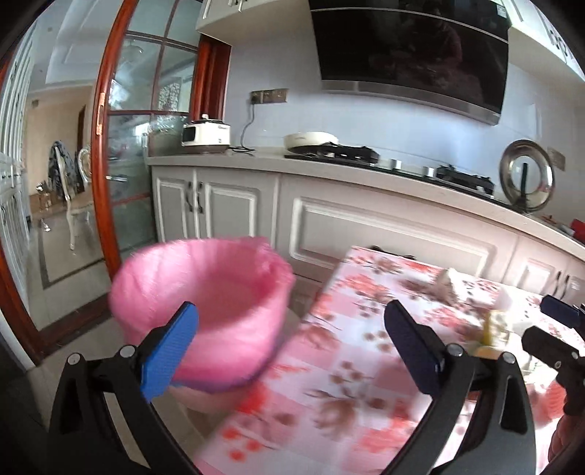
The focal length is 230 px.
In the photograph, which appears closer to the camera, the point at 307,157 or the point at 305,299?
the point at 307,157

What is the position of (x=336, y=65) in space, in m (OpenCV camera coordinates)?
(0.207, -0.810, 0.799)

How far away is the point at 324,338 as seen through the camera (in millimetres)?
287

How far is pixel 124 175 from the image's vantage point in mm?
963

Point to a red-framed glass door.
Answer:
[121, 146]

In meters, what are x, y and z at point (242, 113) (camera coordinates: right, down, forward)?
(-0.312, -0.813, 1.257)

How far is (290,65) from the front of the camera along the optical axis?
1.016 metres

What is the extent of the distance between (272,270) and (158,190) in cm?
97.6

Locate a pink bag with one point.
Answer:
(205, 314)

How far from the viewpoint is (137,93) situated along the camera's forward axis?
0.834 m

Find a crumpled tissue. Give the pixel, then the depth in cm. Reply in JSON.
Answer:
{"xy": [448, 285], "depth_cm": 35.6}

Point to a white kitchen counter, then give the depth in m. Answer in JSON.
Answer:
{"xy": [366, 172], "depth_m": 0.520}

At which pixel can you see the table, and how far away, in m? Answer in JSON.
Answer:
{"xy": [347, 365], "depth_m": 0.243}

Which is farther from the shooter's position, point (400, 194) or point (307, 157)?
point (307, 157)

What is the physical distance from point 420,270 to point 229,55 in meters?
1.676

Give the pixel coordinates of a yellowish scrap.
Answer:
(494, 329)

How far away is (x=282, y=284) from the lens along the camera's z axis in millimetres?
272

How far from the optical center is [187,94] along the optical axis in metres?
1.144

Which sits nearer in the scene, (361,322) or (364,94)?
(361,322)

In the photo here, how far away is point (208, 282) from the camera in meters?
0.394

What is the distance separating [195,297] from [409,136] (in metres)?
1.095

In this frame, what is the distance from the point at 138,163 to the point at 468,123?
1773mm

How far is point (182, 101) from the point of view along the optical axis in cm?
113.9
